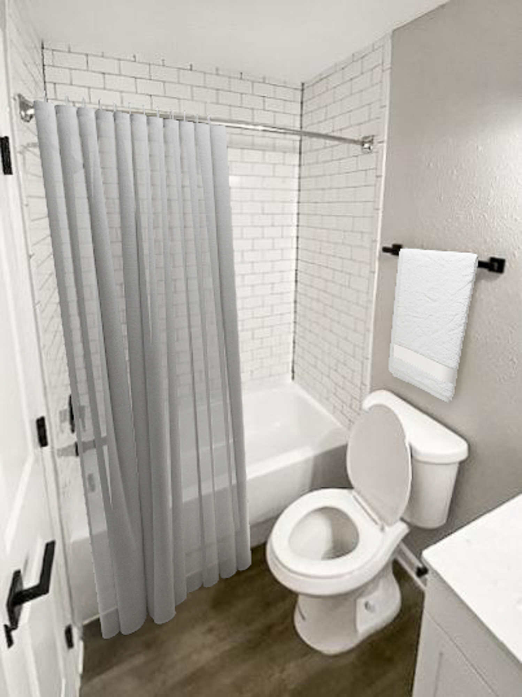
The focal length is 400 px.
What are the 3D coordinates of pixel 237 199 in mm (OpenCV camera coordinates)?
(-138, -888, 2396)

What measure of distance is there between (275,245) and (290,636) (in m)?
2.07

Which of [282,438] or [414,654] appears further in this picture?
[282,438]

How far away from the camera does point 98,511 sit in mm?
1472

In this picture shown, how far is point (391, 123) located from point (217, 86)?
1012mm

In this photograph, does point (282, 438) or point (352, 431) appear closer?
point (352, 431)

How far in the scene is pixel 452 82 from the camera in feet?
4.77

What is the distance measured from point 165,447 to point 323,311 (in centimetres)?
136

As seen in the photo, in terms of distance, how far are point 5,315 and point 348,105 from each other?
6.20ft

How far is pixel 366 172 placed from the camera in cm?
194

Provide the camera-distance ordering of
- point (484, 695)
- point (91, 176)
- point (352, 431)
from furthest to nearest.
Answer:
point (352, 431)
point (91, 176)
point (484, 695)

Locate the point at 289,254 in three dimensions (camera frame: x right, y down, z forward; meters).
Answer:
(0.19, -0.62, 2.64)

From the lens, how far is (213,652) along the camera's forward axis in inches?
64.6

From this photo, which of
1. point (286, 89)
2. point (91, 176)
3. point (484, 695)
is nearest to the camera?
point (484, 695)

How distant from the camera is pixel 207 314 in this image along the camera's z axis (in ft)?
4.80

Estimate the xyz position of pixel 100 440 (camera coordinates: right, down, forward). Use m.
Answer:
(-0.55, 0.32, 1.37)

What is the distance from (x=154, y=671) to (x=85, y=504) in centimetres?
75

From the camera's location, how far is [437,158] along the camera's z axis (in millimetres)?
1554

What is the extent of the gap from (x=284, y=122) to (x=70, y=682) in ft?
9.24

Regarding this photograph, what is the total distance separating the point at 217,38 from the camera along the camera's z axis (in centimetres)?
176

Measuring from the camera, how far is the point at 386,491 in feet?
5.43

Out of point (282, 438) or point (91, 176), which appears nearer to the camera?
point (91, 176)

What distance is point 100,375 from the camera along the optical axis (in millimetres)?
1327
